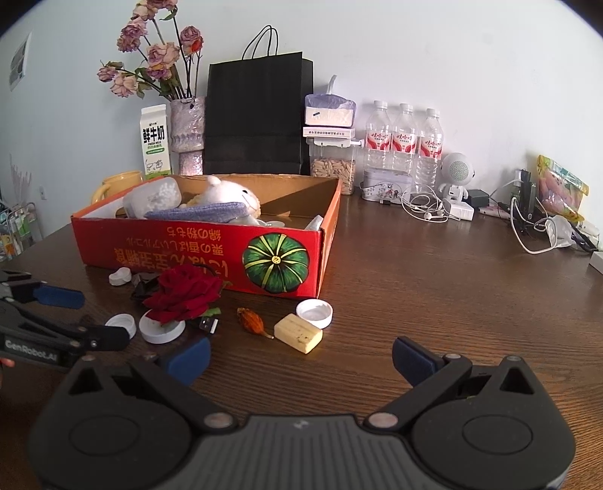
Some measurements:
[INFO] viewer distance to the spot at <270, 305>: 249 millimeters
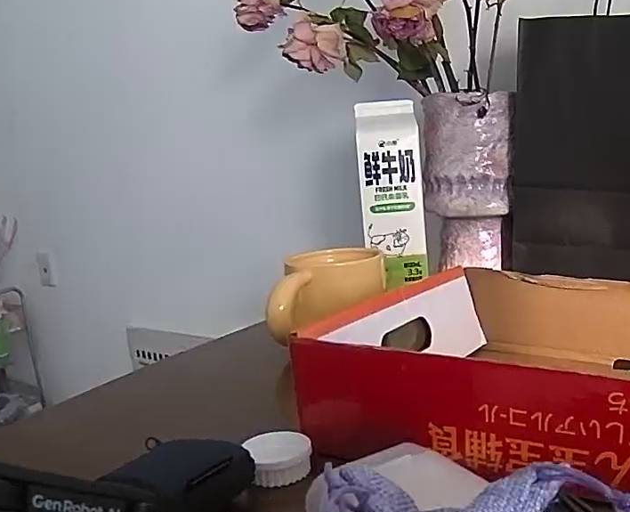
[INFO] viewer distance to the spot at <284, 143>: 1086 millimeters
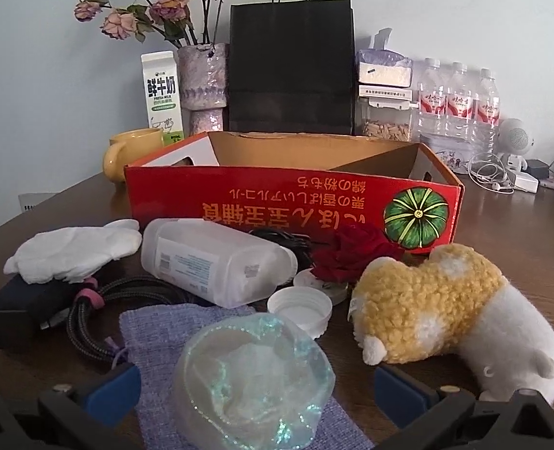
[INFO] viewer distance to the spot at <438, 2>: 618 millimeters
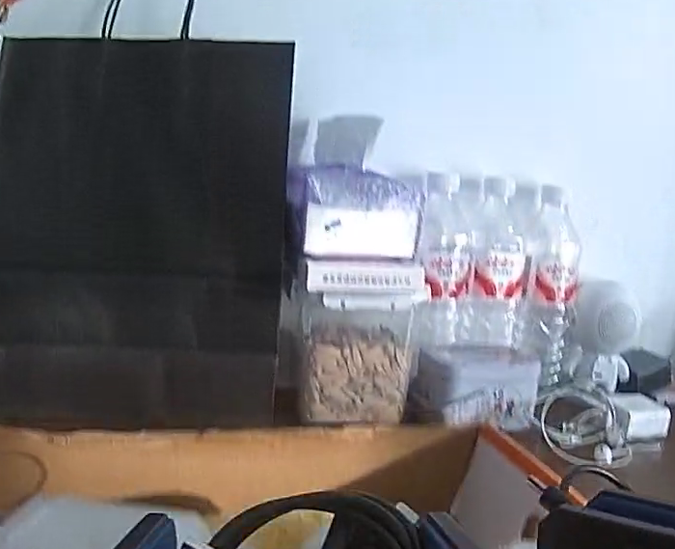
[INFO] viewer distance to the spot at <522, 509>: 387 millimeters
